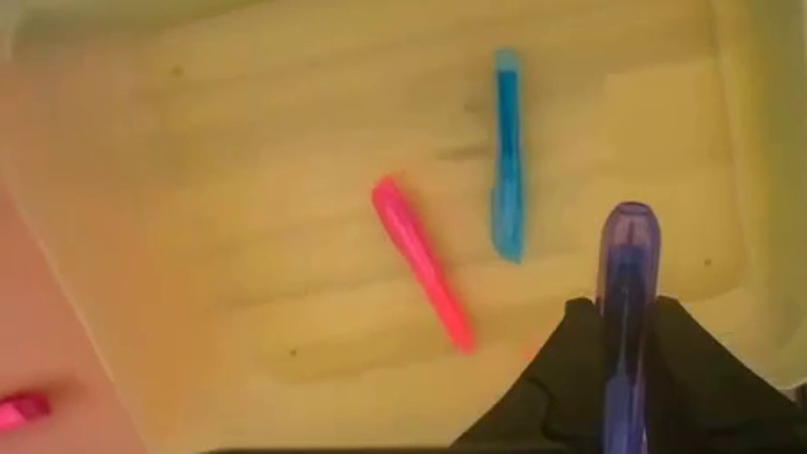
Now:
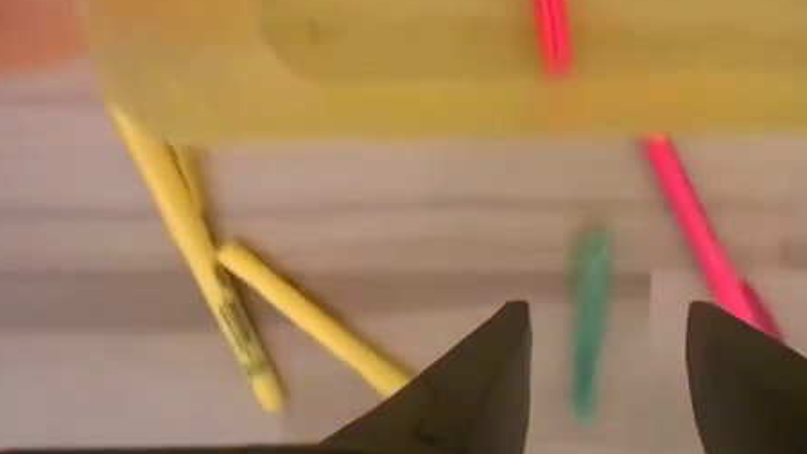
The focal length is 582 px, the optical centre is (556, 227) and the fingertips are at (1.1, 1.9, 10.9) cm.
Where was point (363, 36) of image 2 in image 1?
[328, 351]
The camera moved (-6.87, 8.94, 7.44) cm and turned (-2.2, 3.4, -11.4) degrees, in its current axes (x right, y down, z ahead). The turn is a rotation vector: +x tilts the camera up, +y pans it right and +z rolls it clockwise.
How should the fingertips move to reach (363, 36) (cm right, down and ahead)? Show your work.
In image 1: (328, 351)
Lens distortion: small
With the camera's turn undone = (328, 351) rotated by (2.2, -3.4, 11.4) degrees = (270, 279)
Disparity in y = 279 − 36 = 243 px
Pixels from centre = 279 − 227 = 52 px
Depth = (focal length × move down − pixels from centre × move ahead) / disparity = (582 × 8.94 − 52 × 7.44) / 243 = (5203.08 − 386.88) / 243 = 4816.2 / 243 = 19.8 cm
Right of the camera = (x − centre x) × depth / focal length = (363 − 556) × 19.8 / 582 = -6.6 cm
Down from the camera = (y − centre y) × depth / focal length = (36 − 227) × 19.8 / 582 = -6.5 cm
Offset = (right, down, depth) − fingertips = (-6.6, -6.5, 19.8) − (1.1, 1.9, 10.9) = (-7.7, -8.4, 8.9) cm
Between the fingers? no
